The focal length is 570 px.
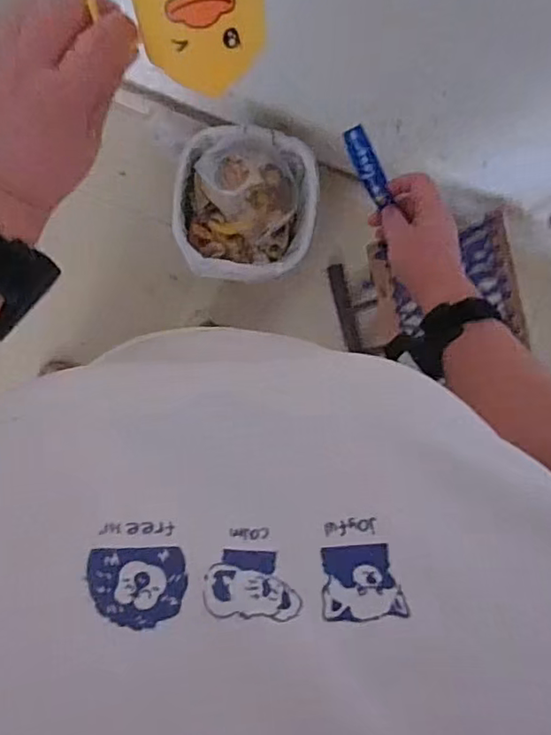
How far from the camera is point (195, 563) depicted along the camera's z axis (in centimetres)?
19.5

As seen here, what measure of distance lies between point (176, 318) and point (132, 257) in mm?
164

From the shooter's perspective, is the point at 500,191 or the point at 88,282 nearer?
the point at 500,191

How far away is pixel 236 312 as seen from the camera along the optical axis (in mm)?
1255

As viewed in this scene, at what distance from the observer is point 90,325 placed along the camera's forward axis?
1.25m

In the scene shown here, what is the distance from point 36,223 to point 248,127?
0.77 m

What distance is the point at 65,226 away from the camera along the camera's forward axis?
3.916ft

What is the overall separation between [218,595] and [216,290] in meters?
1.10

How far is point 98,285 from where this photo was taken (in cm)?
125.1

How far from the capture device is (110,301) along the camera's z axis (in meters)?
1.27

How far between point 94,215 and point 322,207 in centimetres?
48.7

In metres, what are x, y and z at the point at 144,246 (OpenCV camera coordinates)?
(-0.289, -0.266, 1.268)

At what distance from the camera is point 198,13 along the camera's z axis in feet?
0.97

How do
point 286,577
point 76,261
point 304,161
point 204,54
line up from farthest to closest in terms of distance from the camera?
point 76,261 → point 304,161 → point 204,54 → point 286,577

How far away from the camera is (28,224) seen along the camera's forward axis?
1.175 feet

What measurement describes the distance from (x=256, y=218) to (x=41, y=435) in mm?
915

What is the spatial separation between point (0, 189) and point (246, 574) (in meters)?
0.28

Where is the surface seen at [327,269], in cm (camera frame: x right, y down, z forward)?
(11.8, -22.1, 131.2)

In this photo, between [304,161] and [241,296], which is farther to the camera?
[241,296]

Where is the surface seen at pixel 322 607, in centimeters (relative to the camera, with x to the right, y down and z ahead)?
(1.6, 8.1, 19.1)

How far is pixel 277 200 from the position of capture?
1102mm

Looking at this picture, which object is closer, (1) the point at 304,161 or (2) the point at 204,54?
(2) the point at 204,54

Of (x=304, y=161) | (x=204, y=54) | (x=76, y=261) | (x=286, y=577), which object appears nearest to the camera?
(x=286, y=577)
